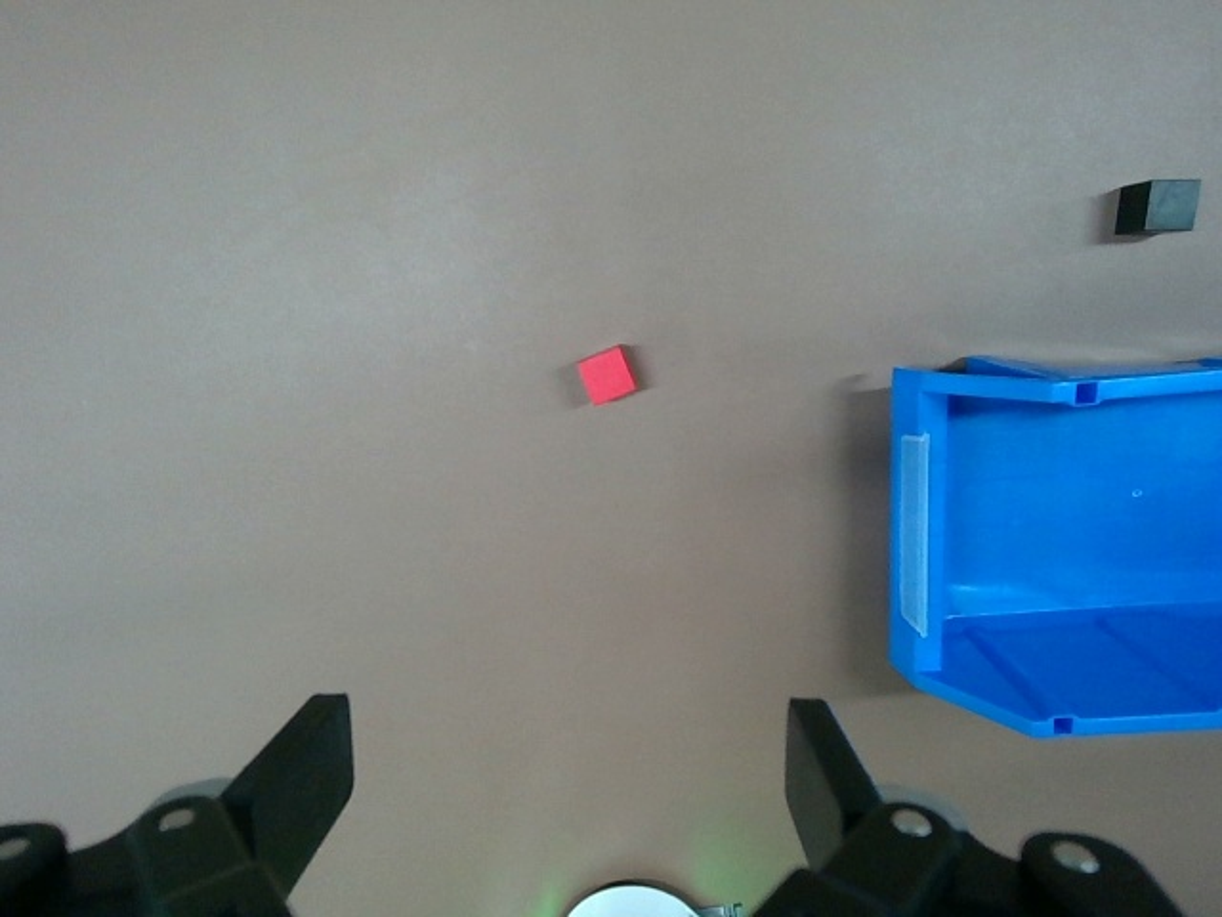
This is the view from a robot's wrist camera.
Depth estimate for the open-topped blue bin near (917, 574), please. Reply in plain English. Somewhere near 55.3 cm.
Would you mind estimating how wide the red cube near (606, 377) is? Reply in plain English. 3.8 cm
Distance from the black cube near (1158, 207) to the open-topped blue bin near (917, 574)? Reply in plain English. Straight line: 30.7 cm.
